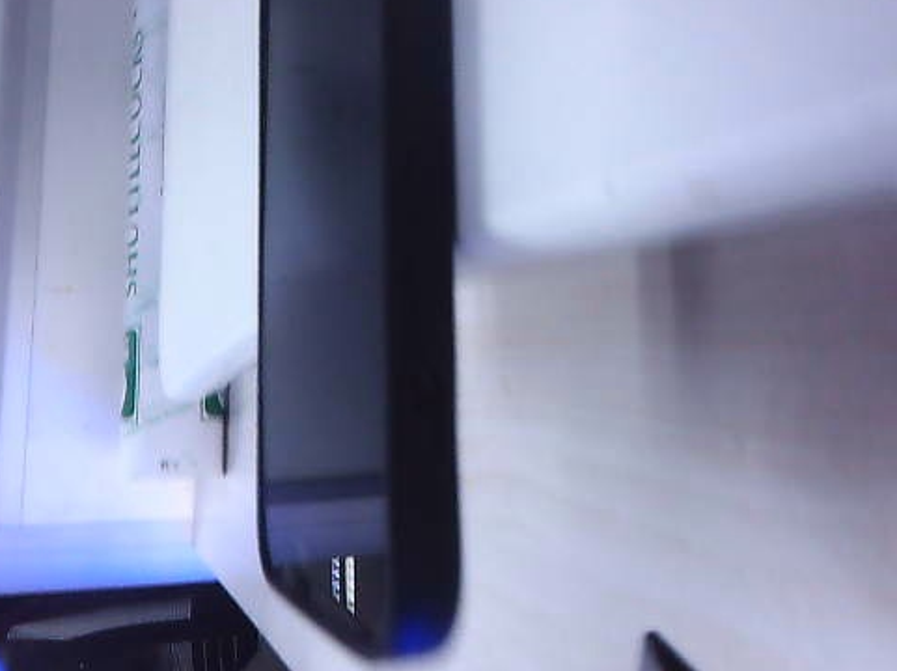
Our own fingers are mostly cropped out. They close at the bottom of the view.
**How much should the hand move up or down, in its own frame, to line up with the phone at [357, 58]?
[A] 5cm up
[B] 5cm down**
A

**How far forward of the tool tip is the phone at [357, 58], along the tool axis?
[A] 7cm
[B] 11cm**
A

